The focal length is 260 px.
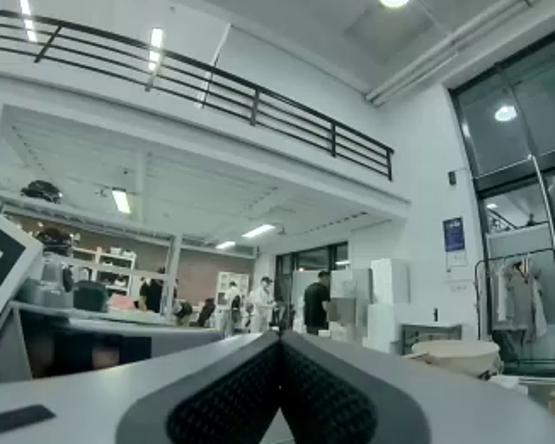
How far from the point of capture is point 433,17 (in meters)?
2.878

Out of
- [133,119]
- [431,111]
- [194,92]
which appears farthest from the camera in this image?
[431,111]

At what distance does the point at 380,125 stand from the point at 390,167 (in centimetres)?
91.5

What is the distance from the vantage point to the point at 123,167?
124.76 inches

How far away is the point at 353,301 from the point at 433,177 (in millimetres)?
2189

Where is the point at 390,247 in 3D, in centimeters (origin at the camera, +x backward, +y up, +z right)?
(-382.1, -41.0, 176.8)

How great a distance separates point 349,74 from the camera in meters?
4.017

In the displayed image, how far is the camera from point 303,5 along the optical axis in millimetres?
3598

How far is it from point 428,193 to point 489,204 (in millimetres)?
867

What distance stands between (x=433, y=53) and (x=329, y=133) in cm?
212.6

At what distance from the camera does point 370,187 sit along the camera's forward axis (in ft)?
11.135

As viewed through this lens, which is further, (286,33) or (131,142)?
(286,33)

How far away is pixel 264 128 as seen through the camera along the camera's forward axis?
302.8 cm

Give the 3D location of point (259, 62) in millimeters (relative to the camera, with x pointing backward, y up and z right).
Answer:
(-3374, 2335, -272)

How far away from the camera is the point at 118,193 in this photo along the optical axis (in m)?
3.342

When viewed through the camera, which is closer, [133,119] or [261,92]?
[133,119]

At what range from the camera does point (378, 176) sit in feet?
12.395

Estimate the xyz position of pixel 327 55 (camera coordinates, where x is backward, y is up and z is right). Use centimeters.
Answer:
(-385.8, 284.6, 84.8)

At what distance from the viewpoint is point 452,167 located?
3.104 meters

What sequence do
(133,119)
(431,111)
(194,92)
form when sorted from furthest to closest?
(431,111), (194,92), (133,119)

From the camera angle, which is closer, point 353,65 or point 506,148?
point 506,148

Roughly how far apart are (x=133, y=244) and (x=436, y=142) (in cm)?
682.4

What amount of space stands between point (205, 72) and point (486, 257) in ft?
14.037
